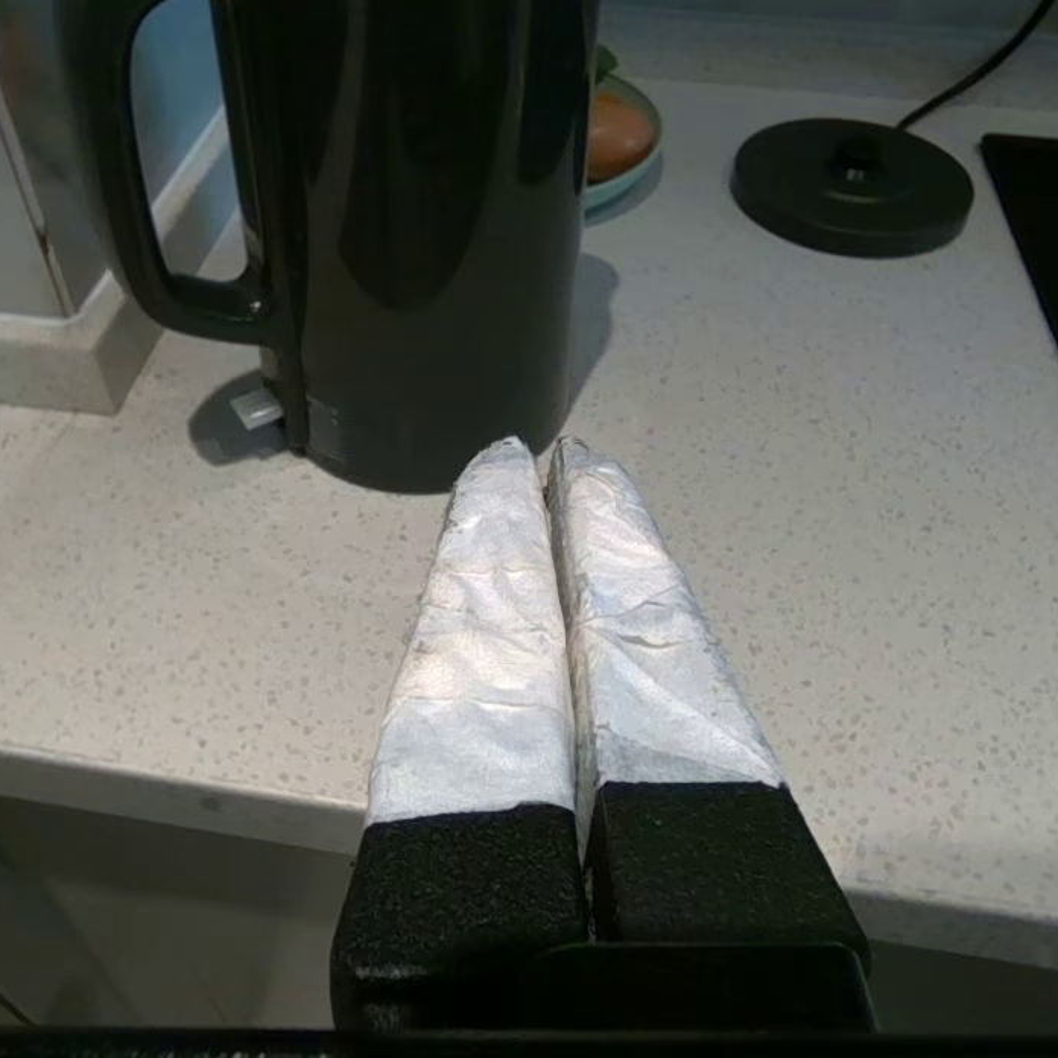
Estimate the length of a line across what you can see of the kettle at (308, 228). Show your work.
Real size ≈ 17.4 cm
Endpoints: (104, 228), (579, 228)
Size in pixels = 579 - 104 = 475 px
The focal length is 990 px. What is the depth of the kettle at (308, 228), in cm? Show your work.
Depth = focal length × real size / size in pixels = 990 × 17.4 / 475 = 36.3 cm
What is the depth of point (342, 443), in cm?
42.9
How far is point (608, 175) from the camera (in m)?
0.599
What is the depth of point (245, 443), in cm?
46.2
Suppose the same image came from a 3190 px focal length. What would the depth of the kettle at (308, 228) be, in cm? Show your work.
Depth = focal length × real size / size in pixels = 3190 × 17.4 / 475 = 116.9 cm
